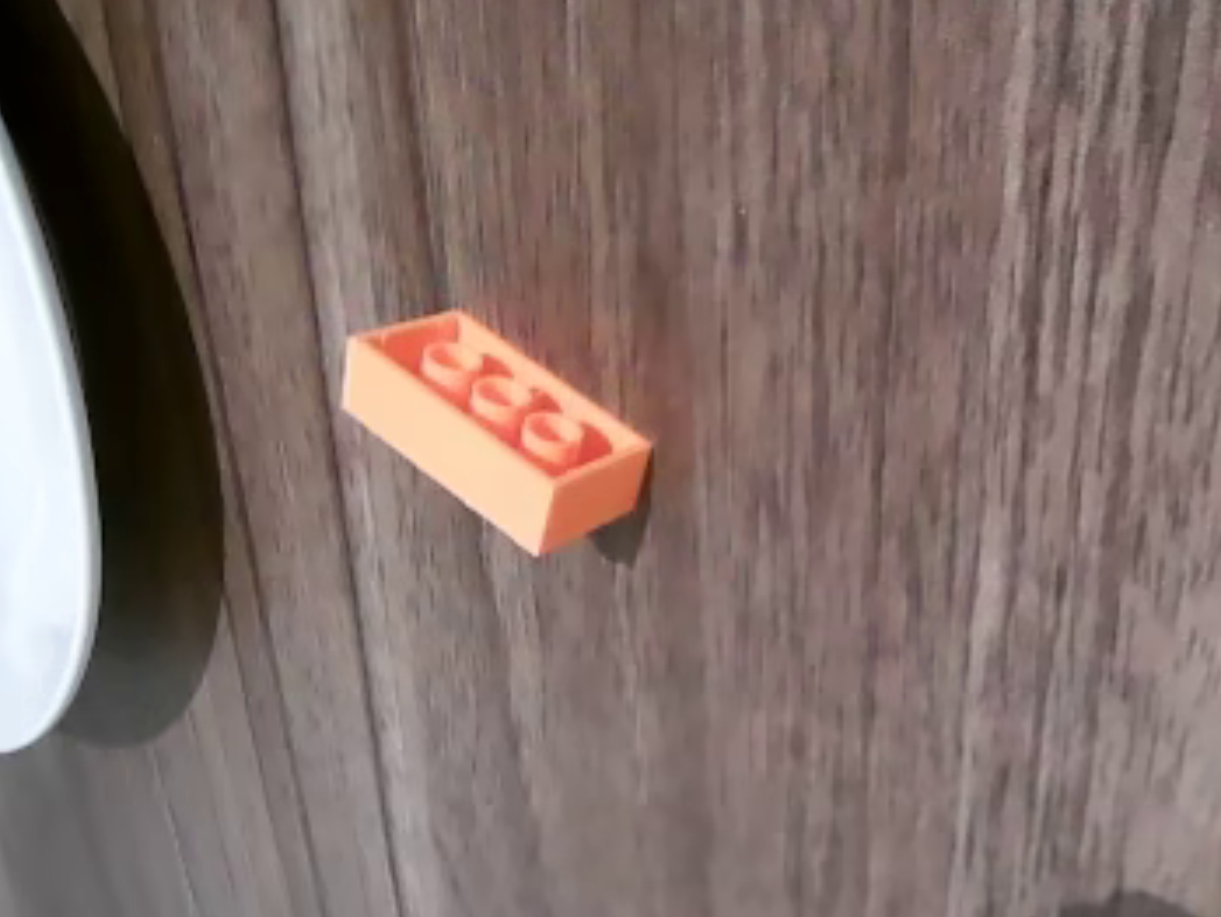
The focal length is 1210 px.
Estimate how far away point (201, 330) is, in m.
0.200
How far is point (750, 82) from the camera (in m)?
0.124
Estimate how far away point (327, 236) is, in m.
0.173
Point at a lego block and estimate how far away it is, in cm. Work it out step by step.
Position in the image: (446, 386)
Edges: (362, 334), (618, 517)
Size in pixels = sqrt((618 - 362)^2 + (517 - 334)^2) = 315 px
Actual size ≈ 3.9 cm
Distance from the camera = focal length * actual size / size in pixels = 1210 * 3.9 / 315 = 15.0 cm
